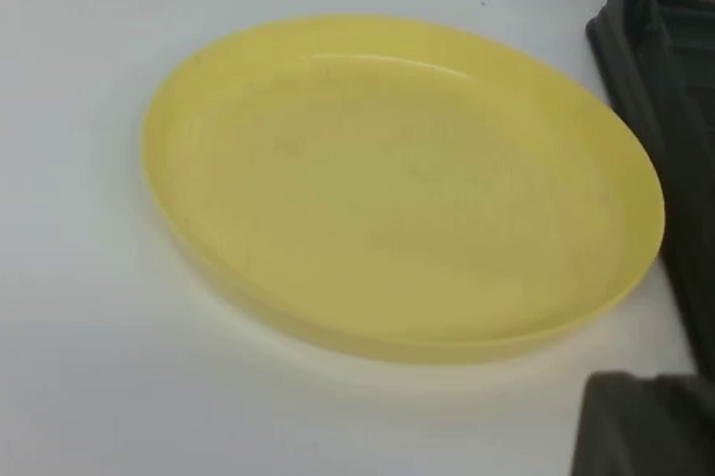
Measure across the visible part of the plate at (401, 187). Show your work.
Actual size ≈ 19.1 cm
Edge pixels: (143, 141), (660, 238)
Size in pixels = sqrt((660 - 143)^2 + (238 - 141)^2) = 526 px
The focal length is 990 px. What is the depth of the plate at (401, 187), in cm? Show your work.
Distance = focal length * actual size / size in pixels = 990 * 19.1 / 526 = 35.9 cm
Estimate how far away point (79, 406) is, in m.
0.290
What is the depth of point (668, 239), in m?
0.372
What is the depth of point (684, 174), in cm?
37.6
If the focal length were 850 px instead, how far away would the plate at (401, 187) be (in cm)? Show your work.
Distance = focal length * actual size / size in pixels = 850 * 19.1 / 526 = 30.9 cm
